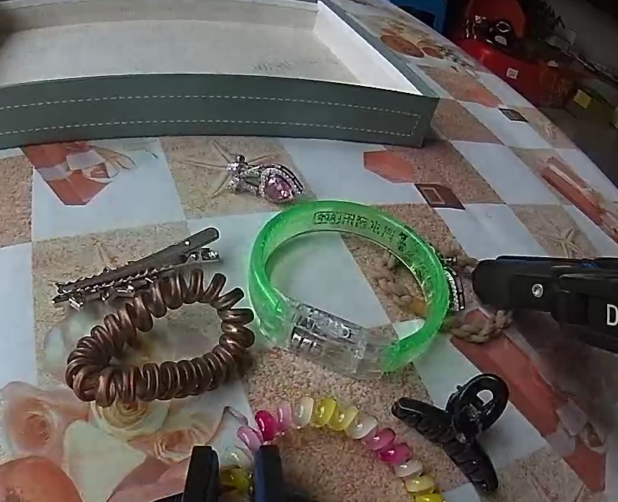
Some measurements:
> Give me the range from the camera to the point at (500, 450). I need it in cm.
Approximately 15.0 cm.
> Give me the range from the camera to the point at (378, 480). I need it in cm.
Approximately 13.1 cm.
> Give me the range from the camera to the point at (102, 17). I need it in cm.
Approximately 34.4 cm.
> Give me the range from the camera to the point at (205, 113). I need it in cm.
Approximately 23.1 cm.
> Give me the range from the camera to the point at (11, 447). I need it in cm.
Approximately 10.6 cm.
